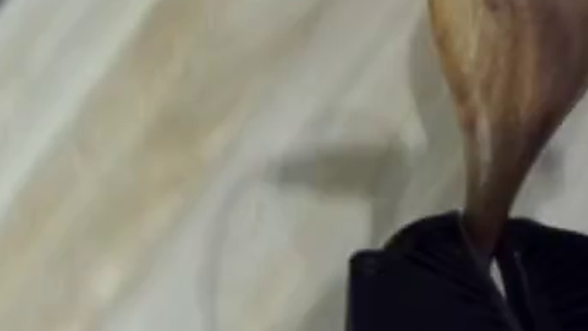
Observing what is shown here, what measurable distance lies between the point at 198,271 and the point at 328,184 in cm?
9.7

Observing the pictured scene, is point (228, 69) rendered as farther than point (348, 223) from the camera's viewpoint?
Yes

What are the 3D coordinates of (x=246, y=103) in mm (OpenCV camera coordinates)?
(-29, -38, 391)

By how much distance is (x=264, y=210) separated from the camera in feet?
1.25

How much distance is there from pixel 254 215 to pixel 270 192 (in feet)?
0.05

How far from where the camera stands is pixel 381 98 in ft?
1.23

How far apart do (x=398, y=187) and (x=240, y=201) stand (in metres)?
0.10

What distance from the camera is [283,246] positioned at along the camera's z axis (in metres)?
0.38

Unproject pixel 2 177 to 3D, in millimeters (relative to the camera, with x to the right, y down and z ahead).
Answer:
(-189, 8, 421)

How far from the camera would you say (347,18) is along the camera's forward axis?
0.38 metres

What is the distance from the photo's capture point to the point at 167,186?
15.61 inches

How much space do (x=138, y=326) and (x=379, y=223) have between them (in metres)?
0.16

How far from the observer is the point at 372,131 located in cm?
37.3

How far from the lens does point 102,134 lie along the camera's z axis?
409 millimetres

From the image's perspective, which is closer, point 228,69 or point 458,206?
point 458,206

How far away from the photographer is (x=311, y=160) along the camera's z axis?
1.243 ft

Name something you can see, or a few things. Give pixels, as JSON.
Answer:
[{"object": "spoon", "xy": [532, 21]}]

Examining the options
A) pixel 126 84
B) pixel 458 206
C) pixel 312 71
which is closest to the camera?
pixel 458 206
